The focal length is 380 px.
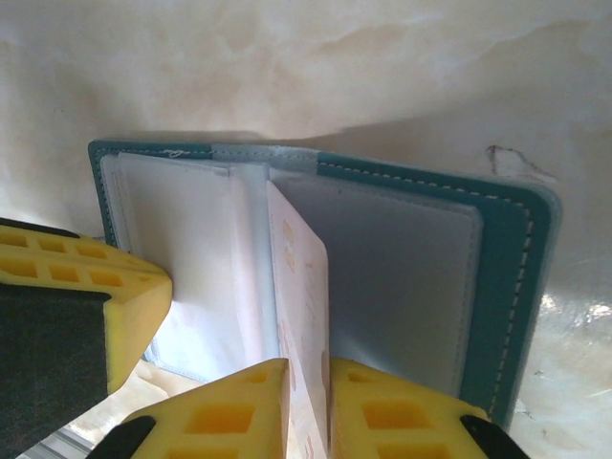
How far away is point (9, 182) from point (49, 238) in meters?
0.087

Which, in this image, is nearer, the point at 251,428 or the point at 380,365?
the point at 251,428

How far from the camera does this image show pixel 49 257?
0.113 metres

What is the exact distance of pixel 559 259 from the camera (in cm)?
9.3

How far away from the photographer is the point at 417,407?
0.068 meters

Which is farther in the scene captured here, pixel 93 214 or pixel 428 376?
pixel 93 214

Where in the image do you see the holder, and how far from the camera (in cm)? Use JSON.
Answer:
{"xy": [507, 249], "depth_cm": 9.5}

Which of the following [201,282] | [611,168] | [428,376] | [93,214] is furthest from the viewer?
[93,214]

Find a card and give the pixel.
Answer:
[301,287]

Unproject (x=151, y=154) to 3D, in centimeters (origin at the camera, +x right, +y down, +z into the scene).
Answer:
(-5.5, -2.8, 13.3)

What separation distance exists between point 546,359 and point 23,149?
21.8cm

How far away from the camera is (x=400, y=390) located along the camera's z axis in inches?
2.84

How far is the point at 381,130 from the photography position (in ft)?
0.330

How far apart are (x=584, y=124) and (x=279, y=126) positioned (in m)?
0.076

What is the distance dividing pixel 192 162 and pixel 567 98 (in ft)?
0.340

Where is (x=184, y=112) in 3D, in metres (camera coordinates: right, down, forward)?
(-0.041, -0.040, 0.125)

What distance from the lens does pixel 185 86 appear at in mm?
121

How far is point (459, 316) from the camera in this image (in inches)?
4.16

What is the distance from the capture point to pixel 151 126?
0.436ft
